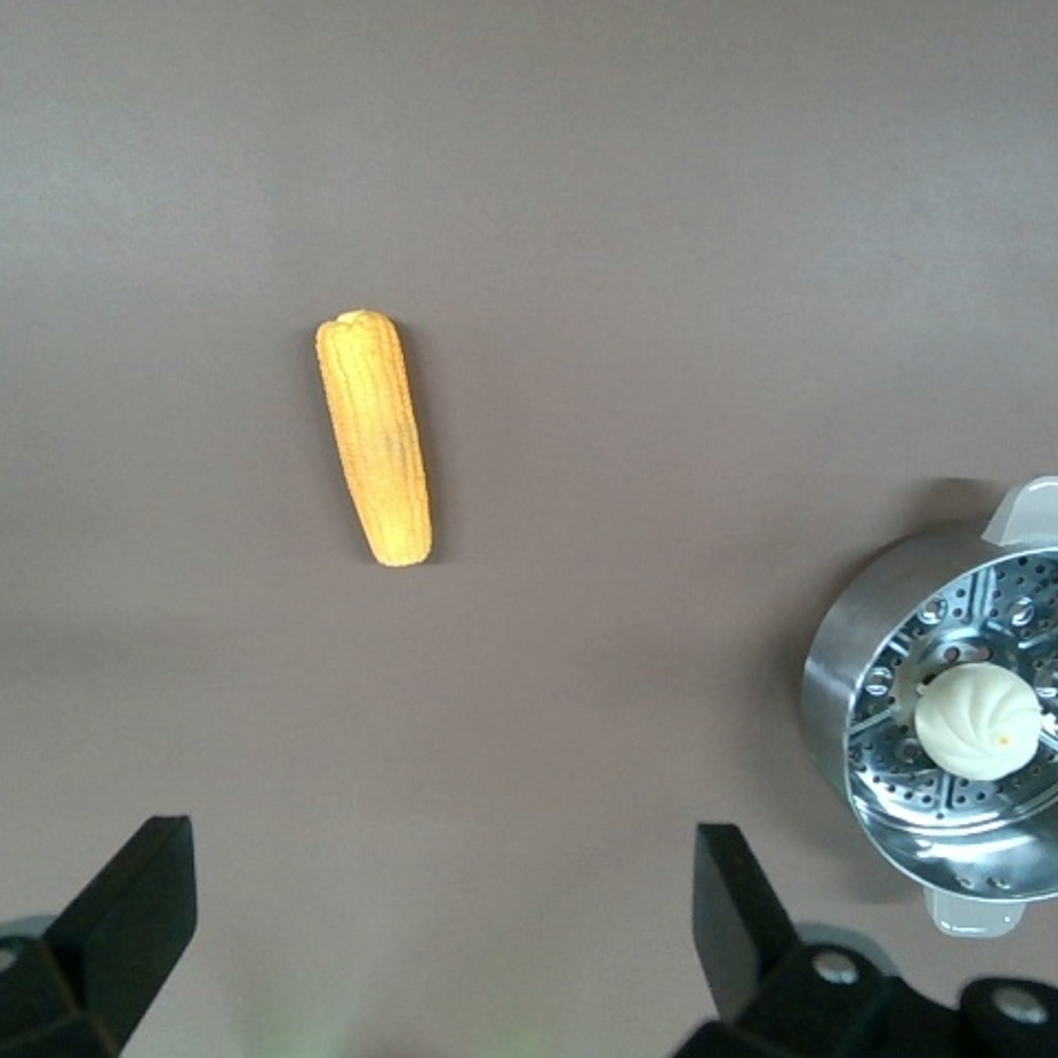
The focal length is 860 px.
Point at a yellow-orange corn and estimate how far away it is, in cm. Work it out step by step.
Pixel: (378, 437)
Opposite edges: (351, 311), (402, 566)
Span in pixels = sqrt((402 - 351)**2 + (566 - 311)**2) = 260 px
Real span ~ 15.6 cm
Depth = focal length * real span / span in pixels = 860 * 15.6 / 260 = 51.6 cm
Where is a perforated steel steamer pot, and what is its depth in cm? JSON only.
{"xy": [940, 818], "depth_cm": 61.4}
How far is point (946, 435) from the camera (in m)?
0.552
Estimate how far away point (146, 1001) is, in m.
0.130
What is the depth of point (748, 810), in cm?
61.5
